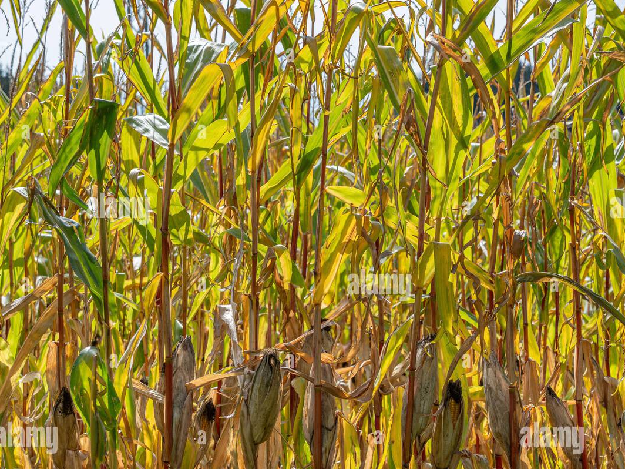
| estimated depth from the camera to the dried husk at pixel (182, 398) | 175.0 cm |
